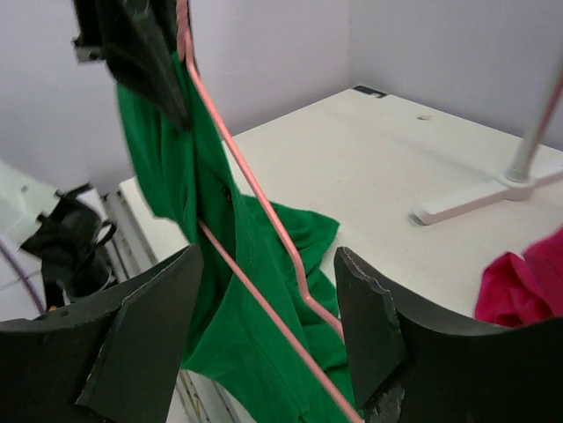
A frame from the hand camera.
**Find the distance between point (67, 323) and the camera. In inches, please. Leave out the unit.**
2.5

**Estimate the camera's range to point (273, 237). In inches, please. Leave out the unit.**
19.6

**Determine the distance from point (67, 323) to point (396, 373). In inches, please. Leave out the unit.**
2.7

